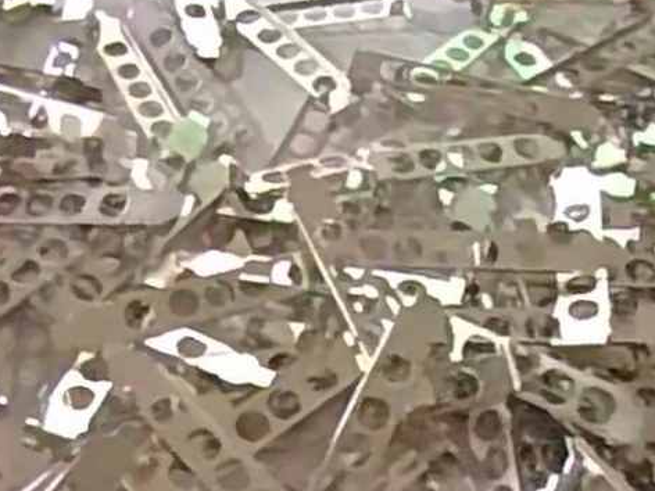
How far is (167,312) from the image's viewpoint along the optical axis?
1.406ft

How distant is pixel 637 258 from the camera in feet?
1.54

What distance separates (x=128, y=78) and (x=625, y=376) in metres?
0.28

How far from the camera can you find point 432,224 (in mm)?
498

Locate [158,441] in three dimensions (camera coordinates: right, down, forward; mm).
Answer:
(-62, 71, 391)

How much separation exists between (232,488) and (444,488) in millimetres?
84

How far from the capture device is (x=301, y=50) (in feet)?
1.82

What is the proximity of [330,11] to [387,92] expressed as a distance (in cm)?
7.0

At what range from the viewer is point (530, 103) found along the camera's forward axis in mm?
544

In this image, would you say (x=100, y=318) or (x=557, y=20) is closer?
(x=100, y=318)

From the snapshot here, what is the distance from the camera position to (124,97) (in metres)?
0.53

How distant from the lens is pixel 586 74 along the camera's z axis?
0.55 meters

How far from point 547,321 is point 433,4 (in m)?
0.23

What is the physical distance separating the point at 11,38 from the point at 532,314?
0.976ft

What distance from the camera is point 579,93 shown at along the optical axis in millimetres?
546

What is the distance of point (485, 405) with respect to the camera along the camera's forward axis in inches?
16.82

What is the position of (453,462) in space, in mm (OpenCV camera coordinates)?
(48, 84, 428)

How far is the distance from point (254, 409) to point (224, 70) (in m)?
0.22

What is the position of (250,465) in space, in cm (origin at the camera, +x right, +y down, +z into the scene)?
(-2.8, 7.8, 38.7)
